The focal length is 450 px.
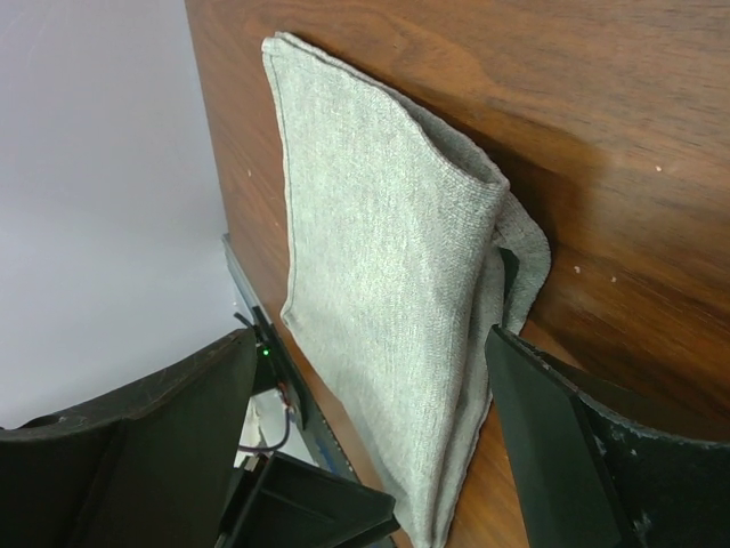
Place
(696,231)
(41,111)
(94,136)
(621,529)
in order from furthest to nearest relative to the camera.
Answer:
1. (94,136)
2. (41,111)
3. (696,231)
4. (621,529)

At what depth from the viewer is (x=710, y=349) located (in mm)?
105

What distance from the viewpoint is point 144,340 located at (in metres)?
0.831

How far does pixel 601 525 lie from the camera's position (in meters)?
0.075

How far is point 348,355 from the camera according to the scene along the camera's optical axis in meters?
0.336

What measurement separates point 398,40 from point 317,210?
0.148 m

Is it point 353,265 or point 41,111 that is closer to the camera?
point 353,265

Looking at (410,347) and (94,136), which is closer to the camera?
(410,347)

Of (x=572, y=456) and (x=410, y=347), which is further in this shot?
(x=410, y=347)

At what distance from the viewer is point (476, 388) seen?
18.1cm

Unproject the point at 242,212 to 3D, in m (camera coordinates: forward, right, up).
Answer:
(0.601, -0.177, 0.091)

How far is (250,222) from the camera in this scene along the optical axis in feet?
1.864

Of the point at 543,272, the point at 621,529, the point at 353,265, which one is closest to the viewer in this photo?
the point at 621,529

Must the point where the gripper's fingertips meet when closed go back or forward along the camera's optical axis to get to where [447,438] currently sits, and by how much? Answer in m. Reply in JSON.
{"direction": "forward", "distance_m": 0.043}

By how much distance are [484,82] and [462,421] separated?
5.27 inches

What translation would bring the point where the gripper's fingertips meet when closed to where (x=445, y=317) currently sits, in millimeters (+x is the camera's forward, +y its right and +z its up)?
(9, 27, 5)

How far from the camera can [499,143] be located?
0.148m

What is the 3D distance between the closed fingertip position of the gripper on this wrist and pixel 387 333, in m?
0.110

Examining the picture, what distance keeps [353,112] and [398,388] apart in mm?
156

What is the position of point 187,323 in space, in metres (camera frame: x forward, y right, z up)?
(0.859, -0.358, -0.082)

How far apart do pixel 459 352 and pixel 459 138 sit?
0.076 meters

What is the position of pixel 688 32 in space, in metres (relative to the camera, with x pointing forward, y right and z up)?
(0.092, 0.065, 0.051)

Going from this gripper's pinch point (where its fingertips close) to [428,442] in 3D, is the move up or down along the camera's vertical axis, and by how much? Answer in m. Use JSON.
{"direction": "down", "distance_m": 0.053}

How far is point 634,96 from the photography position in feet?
0.342

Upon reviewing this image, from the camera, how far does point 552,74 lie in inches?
4.83

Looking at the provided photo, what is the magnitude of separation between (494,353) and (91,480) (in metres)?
0.108

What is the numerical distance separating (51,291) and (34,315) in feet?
0.165
